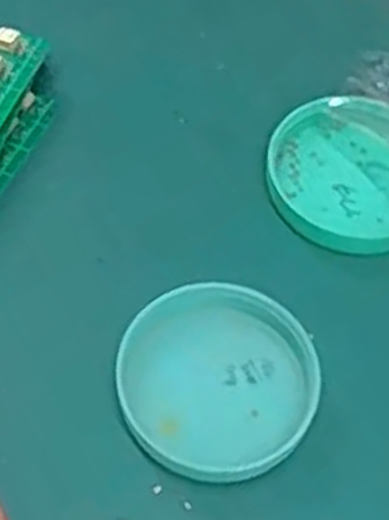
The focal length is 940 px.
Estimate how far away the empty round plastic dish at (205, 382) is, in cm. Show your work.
Endpoints: (114, 382), (321, 382)
Real size ≈ 6.9 cm
Size in pixels = 321 − 114 = 207 px
Depth = focal length × real size ÷ size in pixels = 940 × 6.9 ÷ 207 = 31.3 cm
